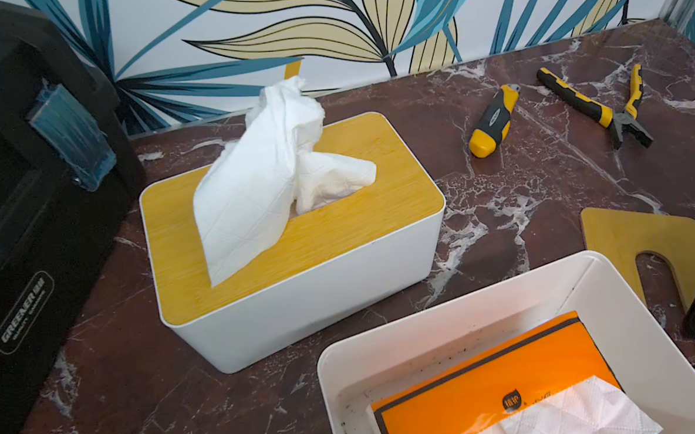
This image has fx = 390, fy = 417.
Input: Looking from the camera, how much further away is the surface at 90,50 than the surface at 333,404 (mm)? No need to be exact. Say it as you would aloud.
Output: Two hundred fifteen millimetres
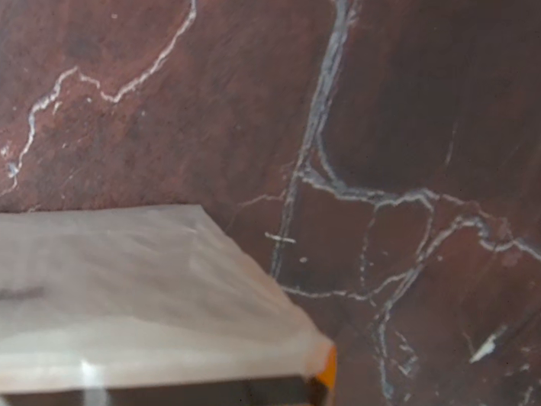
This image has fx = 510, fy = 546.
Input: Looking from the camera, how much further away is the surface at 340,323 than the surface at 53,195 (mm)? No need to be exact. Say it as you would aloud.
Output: Forty-five millimetres
